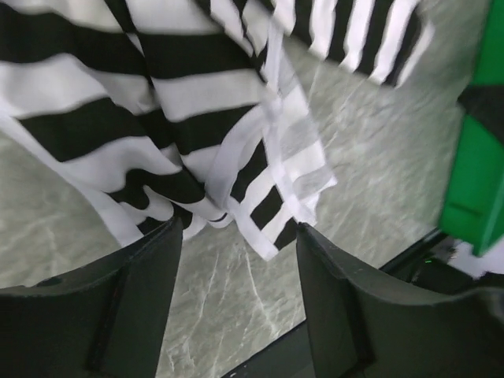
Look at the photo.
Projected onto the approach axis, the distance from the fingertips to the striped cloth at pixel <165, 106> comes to 3.7 centimeters.
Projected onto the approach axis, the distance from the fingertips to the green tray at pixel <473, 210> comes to 14.8 centimeters.
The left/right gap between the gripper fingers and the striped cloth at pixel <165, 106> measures 3.3 centimeters to the left.
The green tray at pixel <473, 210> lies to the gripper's right.
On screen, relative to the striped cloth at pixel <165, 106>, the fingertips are lower.
